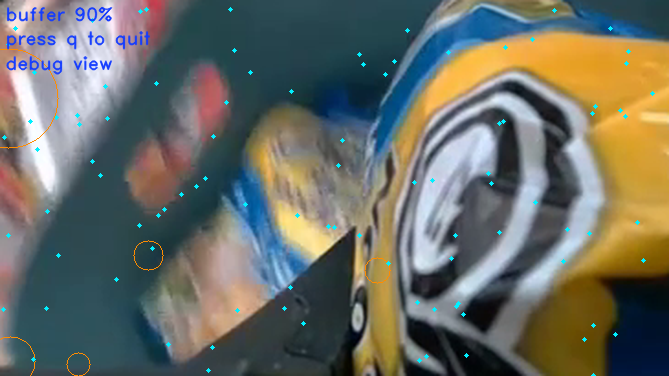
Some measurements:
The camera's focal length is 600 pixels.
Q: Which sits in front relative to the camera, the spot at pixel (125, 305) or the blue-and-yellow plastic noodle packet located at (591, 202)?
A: the blue-and-yellow plastic noodle packet located at (591, 202)
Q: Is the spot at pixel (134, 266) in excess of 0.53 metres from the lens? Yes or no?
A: no
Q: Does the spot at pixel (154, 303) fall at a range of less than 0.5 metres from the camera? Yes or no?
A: yes
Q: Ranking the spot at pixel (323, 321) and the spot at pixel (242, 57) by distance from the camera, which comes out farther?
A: the spot at pixel (242, 57)
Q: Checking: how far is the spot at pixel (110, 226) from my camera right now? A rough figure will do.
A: around 0.26 metres
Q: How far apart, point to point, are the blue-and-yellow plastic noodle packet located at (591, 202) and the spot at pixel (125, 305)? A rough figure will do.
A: around 0.25 metres
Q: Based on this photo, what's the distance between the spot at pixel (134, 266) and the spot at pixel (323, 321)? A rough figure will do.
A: around 0.22 metres
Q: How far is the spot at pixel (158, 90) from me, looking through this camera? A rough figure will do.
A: around 0.26 metres
